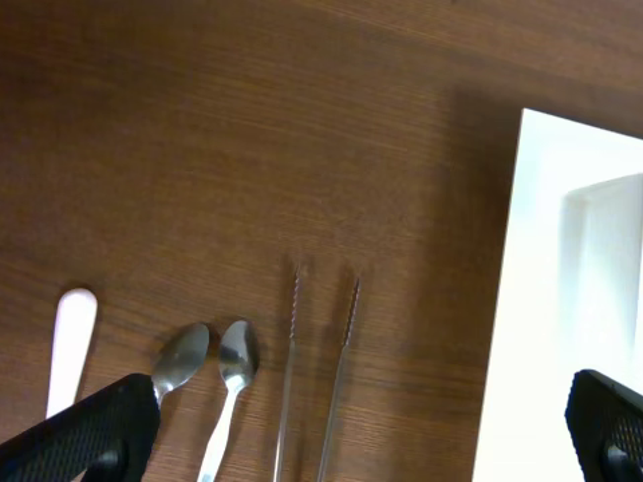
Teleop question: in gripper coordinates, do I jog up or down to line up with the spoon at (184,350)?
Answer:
Down
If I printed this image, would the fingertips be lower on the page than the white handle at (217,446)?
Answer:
No
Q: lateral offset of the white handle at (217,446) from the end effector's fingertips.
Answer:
9.1 cm left
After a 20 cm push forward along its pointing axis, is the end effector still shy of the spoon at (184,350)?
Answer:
No
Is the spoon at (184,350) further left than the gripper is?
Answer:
Yes
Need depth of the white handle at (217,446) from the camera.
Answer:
About 26.7 cm
